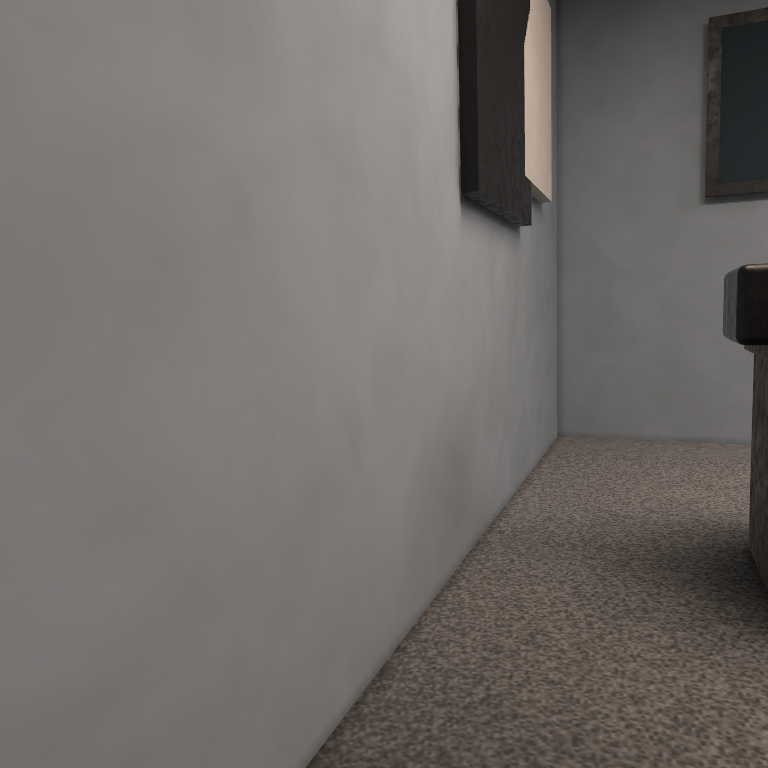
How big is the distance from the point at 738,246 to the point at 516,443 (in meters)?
2.018

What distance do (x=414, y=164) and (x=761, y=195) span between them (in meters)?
3.046

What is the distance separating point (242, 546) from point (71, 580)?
340 millimetres

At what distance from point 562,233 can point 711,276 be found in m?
0.937

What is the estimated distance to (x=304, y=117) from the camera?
1.238 metres

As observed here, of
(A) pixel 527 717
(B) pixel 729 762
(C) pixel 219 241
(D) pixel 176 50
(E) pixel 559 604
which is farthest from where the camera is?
(E) pixel 559 604

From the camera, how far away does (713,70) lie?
3883 millimetres

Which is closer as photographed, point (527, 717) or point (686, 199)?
point (527, 717)

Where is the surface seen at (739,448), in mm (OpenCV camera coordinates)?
(2113, 383, 3973)

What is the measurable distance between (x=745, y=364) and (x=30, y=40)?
13.829 ft

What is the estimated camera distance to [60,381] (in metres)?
0.737

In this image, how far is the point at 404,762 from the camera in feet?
4.196

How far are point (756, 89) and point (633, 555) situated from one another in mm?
2999

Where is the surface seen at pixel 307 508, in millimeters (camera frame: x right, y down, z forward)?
(-145, 236, 1267)

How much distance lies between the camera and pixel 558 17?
13.867 ft

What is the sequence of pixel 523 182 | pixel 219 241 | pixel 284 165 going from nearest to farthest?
pixel 219 241, pixel 284 165, pixel 523 182

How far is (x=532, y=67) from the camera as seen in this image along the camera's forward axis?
10.129 feet

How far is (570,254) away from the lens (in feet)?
14.279

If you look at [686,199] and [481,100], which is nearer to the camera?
[481,100]

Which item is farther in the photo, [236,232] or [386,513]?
[386,513]

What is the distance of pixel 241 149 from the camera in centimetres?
105.2

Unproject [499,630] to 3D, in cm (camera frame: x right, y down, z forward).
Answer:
(31.0, 66.2, 179.6)

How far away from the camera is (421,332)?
6.139 ft
